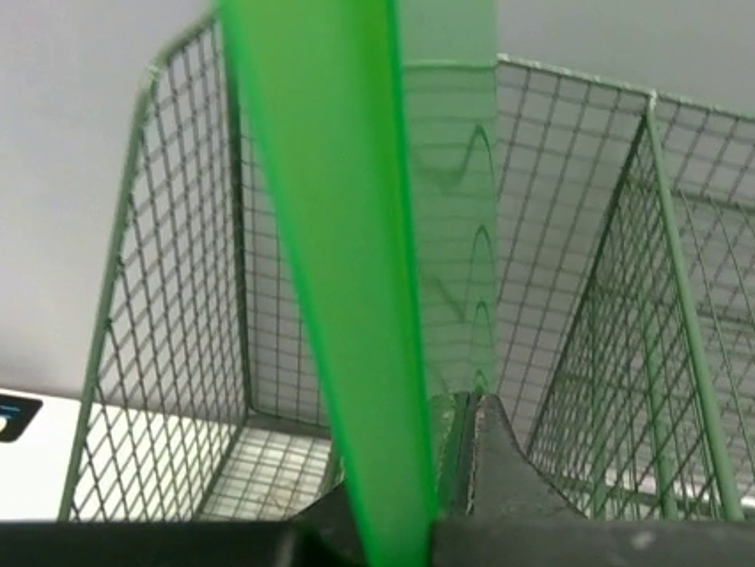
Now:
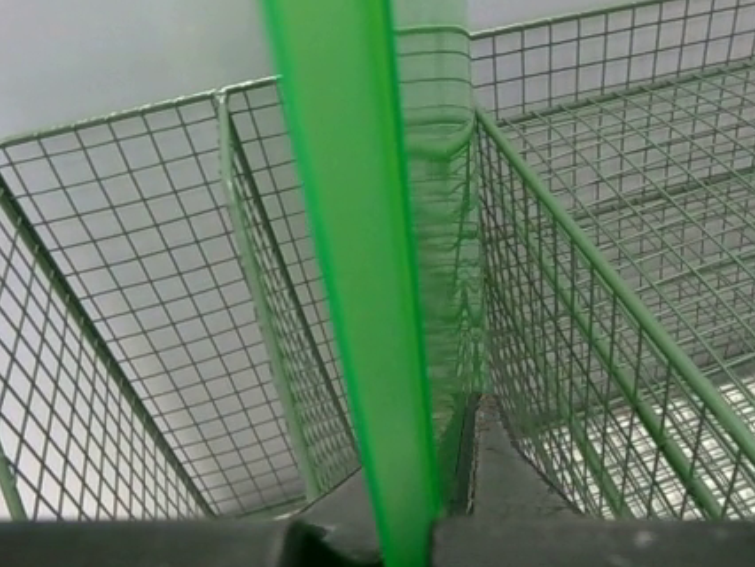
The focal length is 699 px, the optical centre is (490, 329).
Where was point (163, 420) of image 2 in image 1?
[256, 317]
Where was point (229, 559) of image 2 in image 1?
on the gripper
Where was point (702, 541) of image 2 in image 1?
on the gripper
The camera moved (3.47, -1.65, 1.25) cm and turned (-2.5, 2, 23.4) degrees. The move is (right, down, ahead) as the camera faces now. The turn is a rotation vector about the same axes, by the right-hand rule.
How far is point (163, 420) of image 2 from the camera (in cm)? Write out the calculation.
Match in image 1: (256, 317)
Lens distortion: small
Corrected for the turn = (256, 317) rotated by (2.5, -2, -23.4) degrees = (238, 387)
Disparity in x = 238 - 163 = 75 px
Pixels from centre = 238 - 490 = -252 px
Depth = (focal length × move right - pixels from centre × move ahead) / disparity = (699 × 3.47 - (-252) × 1.25) / 75 = (2425.53 - (-315)) / 75 = 2740.53 / 75 = 36.5 cm
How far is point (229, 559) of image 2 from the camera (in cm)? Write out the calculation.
Match in image 1: it moves with the camera, so can't triangulate
Depth by eye ≈ 3.5 cm
